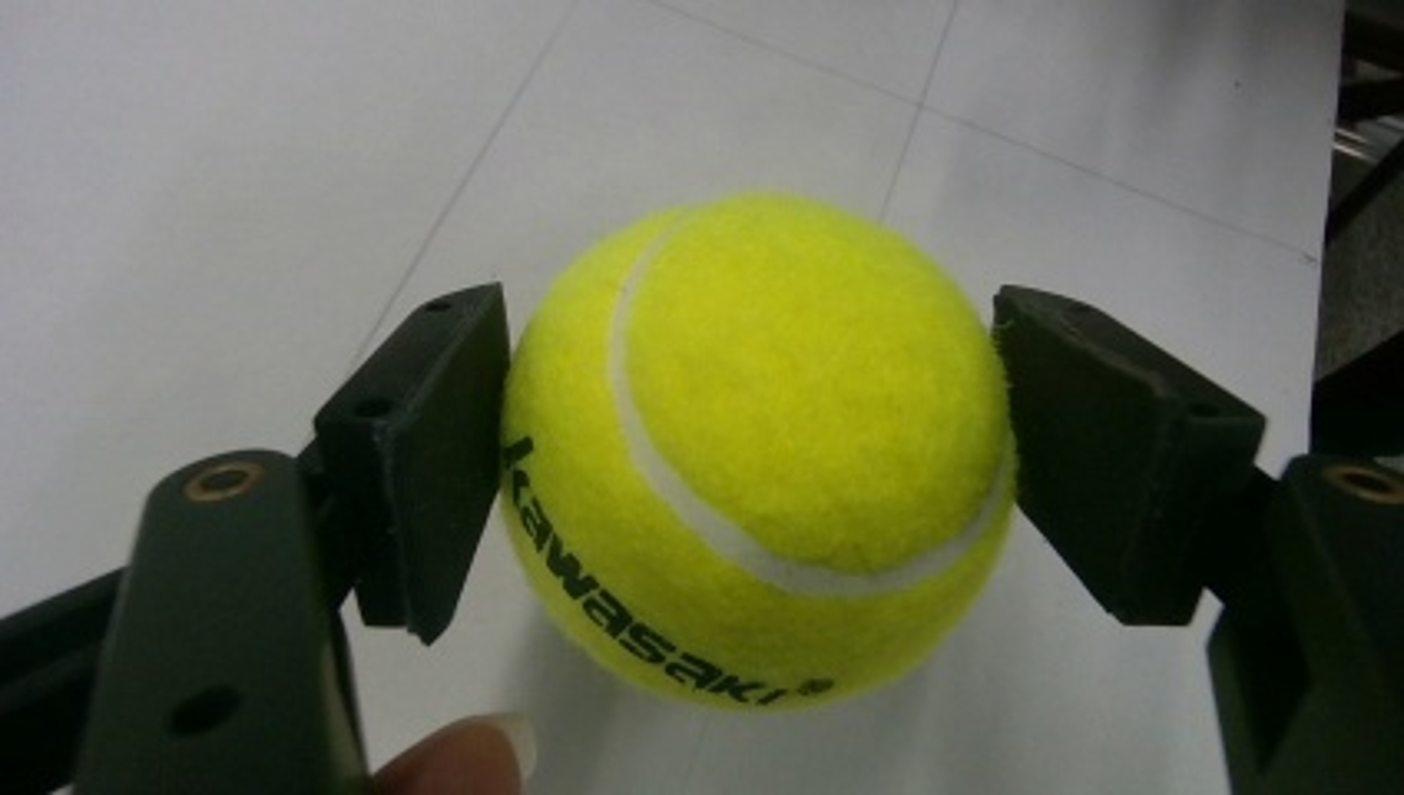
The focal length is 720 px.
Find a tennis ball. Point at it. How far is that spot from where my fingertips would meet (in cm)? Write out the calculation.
Where the fingertips would meet: pixel (733, 366), depth ≈ 10.8 cm
Tennis ball: pixel (756, 445), depth ≈ 7.8 cm
Ahead = object depth − fingertip depth = 7.8 − 10.8 = -3.0 cm
Right of the fingertips ≈ 0.1 cm
Down from the fingertips ≈ 1.0 cm
Straight-line distance = √(ahead² + right² + down²) = √((-3.0)² + 0.1² + 1.0²) = 3.2 cm
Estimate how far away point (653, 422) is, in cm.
8.0
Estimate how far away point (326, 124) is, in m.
0.166
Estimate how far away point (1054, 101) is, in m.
0.195
